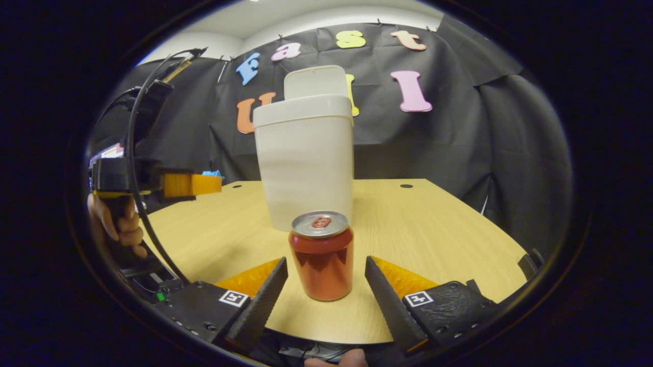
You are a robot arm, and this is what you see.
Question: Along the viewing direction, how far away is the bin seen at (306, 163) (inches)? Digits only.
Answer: 11.4

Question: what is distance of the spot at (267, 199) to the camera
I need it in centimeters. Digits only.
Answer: 33.8

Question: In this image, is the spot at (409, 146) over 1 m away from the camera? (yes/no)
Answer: No.

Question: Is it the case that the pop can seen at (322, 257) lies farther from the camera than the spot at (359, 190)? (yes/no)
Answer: No.

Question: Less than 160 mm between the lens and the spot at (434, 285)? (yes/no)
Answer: Yes.

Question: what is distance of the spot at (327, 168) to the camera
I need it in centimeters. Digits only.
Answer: 29.1

